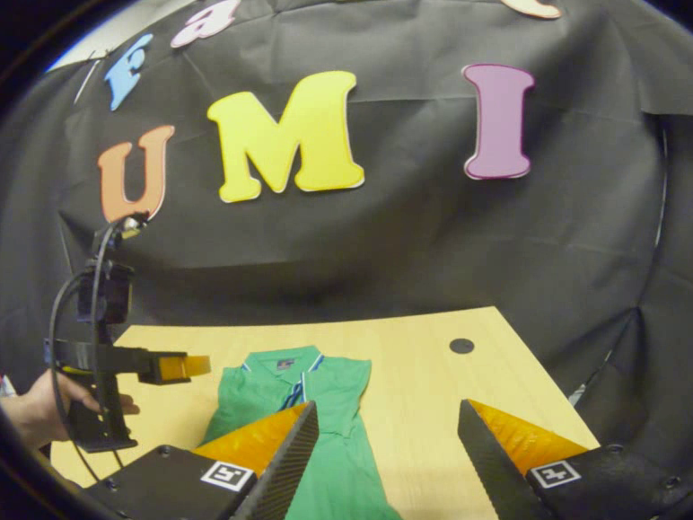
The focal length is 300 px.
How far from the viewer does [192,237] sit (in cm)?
66.5

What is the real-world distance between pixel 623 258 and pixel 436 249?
461mm

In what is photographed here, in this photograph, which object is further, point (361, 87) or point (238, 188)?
point (238, 188)

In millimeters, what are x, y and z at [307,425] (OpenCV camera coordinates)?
(-23, 92, 122)

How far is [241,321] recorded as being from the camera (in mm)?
765

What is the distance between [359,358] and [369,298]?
0.191 m

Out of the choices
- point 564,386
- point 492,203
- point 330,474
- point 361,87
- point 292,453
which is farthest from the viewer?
point 564,386

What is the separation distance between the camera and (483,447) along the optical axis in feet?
0.288

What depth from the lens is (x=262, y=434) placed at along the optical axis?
0.335 ft

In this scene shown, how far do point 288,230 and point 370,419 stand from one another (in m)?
0.468

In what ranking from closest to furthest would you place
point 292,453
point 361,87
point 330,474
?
point 292,453
point 330,474
point 361,87

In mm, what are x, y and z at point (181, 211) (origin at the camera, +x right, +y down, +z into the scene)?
(-423, -146, 640)

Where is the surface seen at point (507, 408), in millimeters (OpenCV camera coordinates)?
(259, 276, 362)

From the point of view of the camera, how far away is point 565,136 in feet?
1.405

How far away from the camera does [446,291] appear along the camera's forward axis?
0.676m

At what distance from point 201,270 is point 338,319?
15.66 inches

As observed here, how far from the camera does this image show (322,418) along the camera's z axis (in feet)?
1.318

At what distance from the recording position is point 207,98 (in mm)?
531

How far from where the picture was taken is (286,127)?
545 mm

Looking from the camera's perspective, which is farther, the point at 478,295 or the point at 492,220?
the point at 478,295

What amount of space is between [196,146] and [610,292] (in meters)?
1.060

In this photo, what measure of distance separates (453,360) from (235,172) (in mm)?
653
